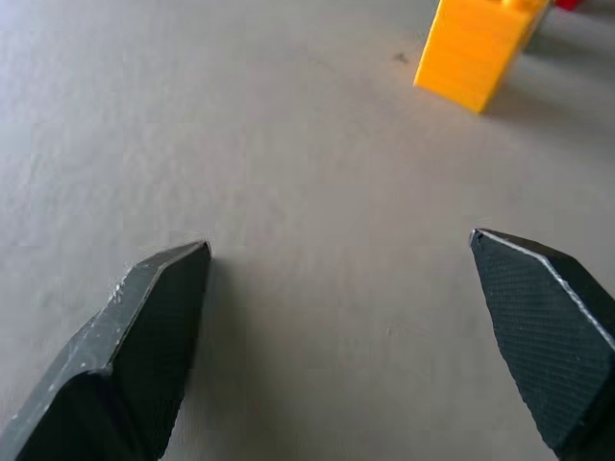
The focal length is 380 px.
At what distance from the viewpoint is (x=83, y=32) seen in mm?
179

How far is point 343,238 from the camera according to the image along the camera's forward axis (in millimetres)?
115

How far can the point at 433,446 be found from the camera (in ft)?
0.27

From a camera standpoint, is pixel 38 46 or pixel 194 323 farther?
pixel 38 46

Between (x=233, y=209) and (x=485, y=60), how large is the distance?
0.369 ft

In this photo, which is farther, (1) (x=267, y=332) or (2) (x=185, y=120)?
(2) (x=185, y=120)

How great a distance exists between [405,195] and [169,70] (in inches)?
4.48

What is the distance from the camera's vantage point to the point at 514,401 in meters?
0.09

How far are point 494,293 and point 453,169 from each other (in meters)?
0.06

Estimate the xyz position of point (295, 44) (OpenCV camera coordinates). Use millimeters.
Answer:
(-6, -93, 186)

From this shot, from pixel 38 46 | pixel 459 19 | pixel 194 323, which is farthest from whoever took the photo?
pixel 38 46

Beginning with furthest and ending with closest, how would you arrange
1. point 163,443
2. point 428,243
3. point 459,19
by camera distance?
1. point 459,19
2. point 428,243
3. point 163,443

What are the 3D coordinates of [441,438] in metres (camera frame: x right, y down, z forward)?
(0.029, 0.045, 0.082)

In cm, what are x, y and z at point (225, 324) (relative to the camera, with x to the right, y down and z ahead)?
(-2.1, 2.3, 9.5)

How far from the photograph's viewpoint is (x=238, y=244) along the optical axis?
0.11 meters

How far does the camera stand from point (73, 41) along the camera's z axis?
17.3 cm

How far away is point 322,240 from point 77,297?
67mm

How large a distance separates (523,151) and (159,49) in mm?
164

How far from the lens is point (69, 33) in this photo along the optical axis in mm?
177

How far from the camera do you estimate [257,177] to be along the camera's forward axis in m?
0.13

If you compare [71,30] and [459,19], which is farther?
[71,30]

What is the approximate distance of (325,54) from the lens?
18.2 cm

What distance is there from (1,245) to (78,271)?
0.98 inches
